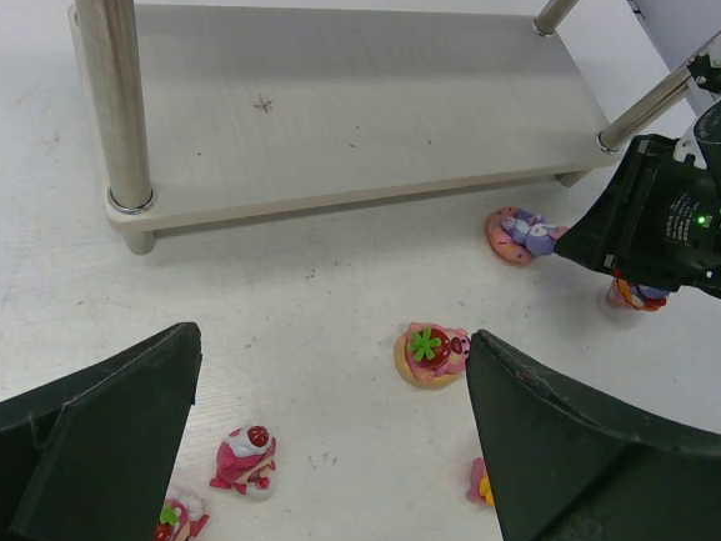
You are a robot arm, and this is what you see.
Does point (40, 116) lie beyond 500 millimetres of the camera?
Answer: no
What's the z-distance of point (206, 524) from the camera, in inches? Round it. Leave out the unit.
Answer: 13
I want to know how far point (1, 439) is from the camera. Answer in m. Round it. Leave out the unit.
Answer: 0.06
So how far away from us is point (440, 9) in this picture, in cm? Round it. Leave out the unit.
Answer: 62
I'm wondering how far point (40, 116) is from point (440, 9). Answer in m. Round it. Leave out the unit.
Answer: 0.47
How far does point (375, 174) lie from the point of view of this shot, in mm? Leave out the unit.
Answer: 401
